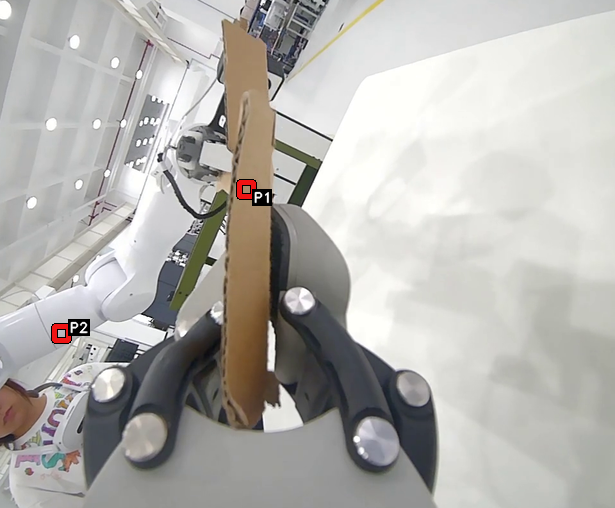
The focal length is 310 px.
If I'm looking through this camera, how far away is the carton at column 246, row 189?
The camera sees the carton at column 246, row 189 at a depth of 8.6 centimeters.
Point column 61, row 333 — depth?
Measured from the camera, point column 61, row 333 is 46.2 centimeters away.
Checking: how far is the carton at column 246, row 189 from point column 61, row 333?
The actual distance between the carton at column 246, row 189 and point column 61, row 333 is close to 56.1 centimeters.
